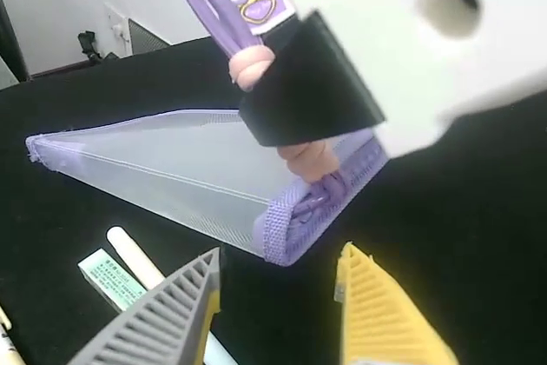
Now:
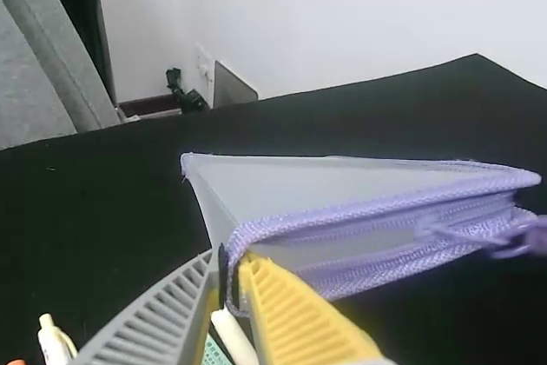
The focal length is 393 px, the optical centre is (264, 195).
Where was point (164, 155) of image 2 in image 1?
[63, 111]
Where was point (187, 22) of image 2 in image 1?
out of view
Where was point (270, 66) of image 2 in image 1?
[184, 18]
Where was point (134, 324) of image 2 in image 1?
on the gripper
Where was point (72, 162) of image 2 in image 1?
out of view
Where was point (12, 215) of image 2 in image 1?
out of view
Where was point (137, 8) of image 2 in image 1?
out of view
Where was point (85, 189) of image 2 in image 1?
out of view
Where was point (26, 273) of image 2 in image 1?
out of view
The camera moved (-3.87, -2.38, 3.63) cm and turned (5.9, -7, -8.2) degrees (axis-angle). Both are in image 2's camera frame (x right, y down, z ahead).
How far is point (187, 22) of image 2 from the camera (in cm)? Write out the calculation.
Same point in image 1: out of view, so can't triangulate
Depth ≈ 156.7 cm
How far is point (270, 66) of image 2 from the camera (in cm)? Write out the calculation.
Same point in image 1: (184, 18)
Lens distortion: small
With the camera's turn undone = (184, 18) rotated by (-5.9, 7, 8.2) degrees = (257, 61)
Parallax in x = 257 - 270 = -13 px
Pixels from centre = 257 - 264 = -7 px
Depth = (focal length × move right - pixels from centre × move ahead) / parallax = (393 × (-3.87) - (-7) × 3.63) / (-13) = (-1520.91 - (-25.41)) / (-13) = -1495.5 / (-13) = 115.0 cm
